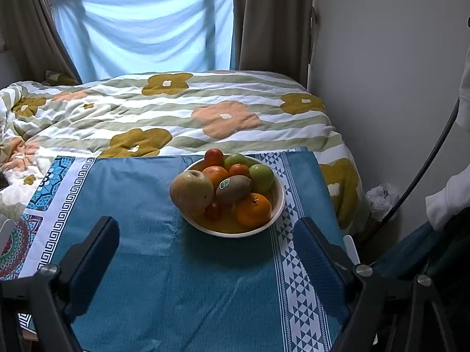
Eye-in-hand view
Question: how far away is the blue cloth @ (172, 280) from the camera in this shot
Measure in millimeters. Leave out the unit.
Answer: 332

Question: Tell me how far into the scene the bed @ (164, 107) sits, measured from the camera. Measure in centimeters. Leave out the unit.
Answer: 111.4

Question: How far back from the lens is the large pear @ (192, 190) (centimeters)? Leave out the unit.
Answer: 37.3

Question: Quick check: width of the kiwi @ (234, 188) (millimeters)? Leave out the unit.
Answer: 57

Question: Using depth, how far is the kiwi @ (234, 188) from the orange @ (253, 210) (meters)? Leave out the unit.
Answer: 0.048

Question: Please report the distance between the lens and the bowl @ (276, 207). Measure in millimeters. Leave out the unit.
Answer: 411

